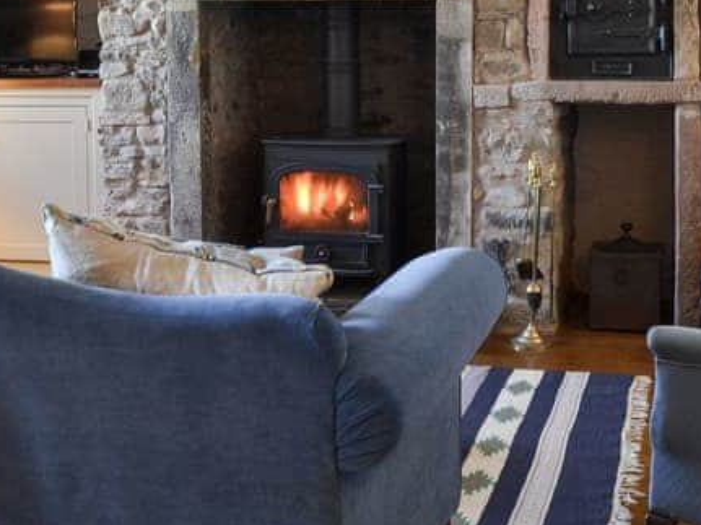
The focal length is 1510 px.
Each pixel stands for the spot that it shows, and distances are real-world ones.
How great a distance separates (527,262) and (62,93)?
248cm

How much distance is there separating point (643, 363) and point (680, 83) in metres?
1.13

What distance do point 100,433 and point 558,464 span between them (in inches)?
80.2

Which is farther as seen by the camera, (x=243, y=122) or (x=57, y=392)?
(x=243, y=122)

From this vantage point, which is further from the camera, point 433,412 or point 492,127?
point 492,127

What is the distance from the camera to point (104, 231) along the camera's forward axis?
9.68 feet

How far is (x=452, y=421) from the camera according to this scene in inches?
141

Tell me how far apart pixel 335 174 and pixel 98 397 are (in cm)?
389

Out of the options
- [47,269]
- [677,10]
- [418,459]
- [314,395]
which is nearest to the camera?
[314,395]

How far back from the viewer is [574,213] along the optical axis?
7180 mm

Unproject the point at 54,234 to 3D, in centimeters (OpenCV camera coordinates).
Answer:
(-58, -5, 294)

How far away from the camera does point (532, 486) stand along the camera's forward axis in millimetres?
4249

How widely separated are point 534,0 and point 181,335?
3.87m

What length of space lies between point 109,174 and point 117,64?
0.50m

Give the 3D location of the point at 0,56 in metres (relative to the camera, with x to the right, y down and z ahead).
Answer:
(-1.78, -1.05, 7.58)

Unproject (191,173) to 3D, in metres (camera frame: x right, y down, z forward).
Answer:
(-0.69, -0.39, 6.55)

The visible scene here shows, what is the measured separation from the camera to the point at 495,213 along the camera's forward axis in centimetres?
638

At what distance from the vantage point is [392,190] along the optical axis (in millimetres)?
6528

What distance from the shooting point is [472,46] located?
247 inches

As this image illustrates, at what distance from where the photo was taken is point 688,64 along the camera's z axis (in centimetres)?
606

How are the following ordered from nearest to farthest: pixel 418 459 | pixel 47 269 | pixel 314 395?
1. pixel 314 395
2. pixel 418 459
3. pixel 47 269

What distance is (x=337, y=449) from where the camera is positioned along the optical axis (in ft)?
8.64

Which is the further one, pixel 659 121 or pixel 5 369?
pixel 659 121
